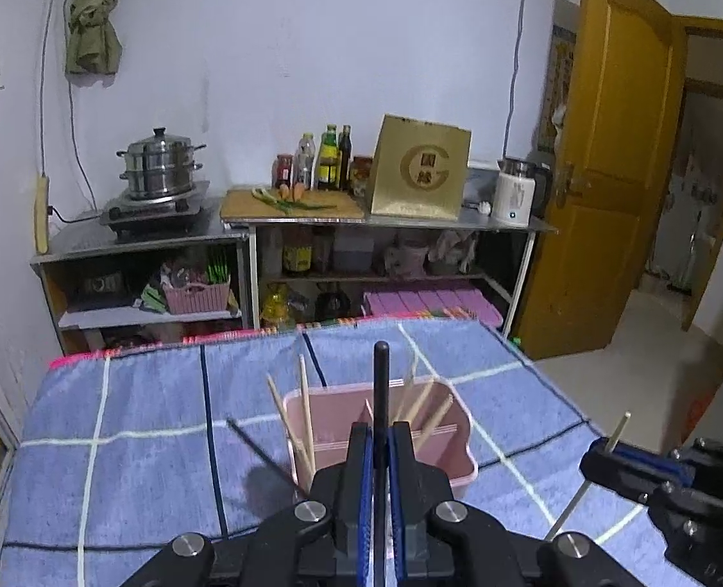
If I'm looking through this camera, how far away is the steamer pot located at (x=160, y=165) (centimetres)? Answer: about 108.8 cm
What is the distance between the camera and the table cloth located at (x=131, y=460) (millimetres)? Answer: about 371 mm
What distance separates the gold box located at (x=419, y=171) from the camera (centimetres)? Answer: about 118.1 cm
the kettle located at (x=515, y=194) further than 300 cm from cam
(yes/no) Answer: no
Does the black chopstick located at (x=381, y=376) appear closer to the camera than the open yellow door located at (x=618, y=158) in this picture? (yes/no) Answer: yes
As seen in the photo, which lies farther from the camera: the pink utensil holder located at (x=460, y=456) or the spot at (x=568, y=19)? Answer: the spot at (x=568, y=19)
